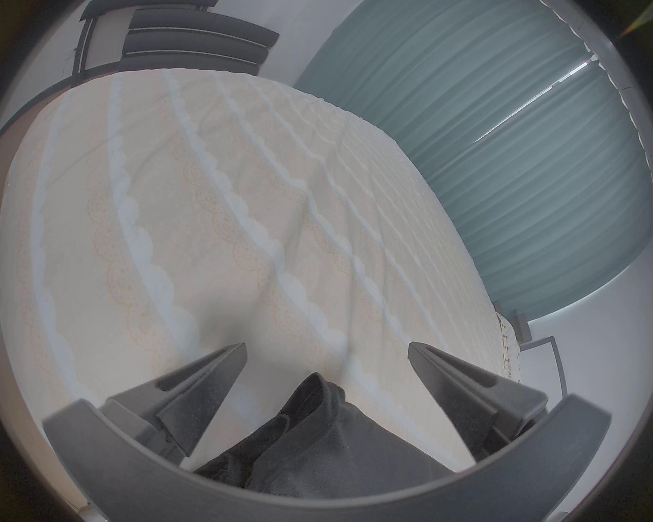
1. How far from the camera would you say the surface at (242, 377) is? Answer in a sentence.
Its depth is about 8.7 cm.
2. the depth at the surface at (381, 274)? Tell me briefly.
About 21.0 cm from the camera.
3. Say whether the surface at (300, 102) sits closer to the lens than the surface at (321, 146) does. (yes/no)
no
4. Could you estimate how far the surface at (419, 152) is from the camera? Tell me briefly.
Approximately 113.5 cm.
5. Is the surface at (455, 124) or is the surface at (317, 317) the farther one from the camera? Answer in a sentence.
I think the surface at (455, 124).
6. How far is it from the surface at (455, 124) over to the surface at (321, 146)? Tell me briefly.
Close to 137.6 cm.
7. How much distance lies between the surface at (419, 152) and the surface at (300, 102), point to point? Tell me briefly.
Looks like 123.7 cm.
